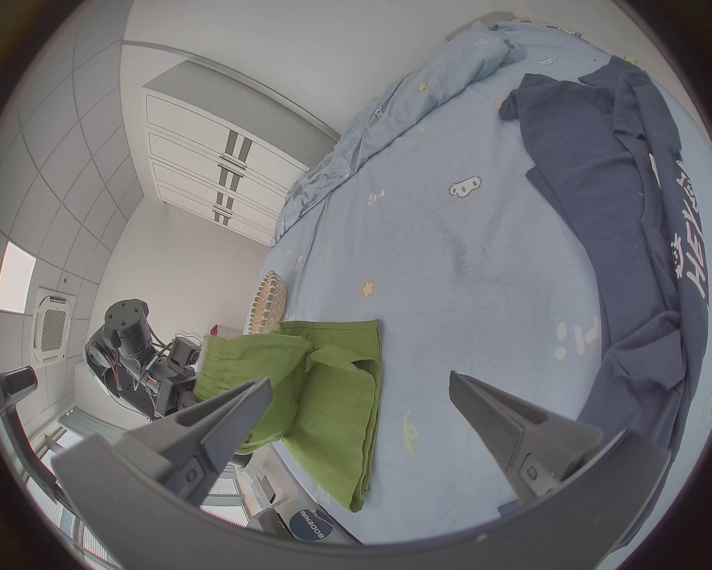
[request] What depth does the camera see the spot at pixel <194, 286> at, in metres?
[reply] About 2.538 m from the camera.
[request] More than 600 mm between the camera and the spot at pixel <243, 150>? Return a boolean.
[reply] True
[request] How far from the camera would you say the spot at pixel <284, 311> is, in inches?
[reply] Estimated at 25.2 in.
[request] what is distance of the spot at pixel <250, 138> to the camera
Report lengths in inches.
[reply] Around 40.5 in.
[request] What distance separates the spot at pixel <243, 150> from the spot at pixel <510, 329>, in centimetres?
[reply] Looks like 172.9 cm.
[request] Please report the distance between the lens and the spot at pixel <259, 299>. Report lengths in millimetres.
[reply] 786 mm from the camera.
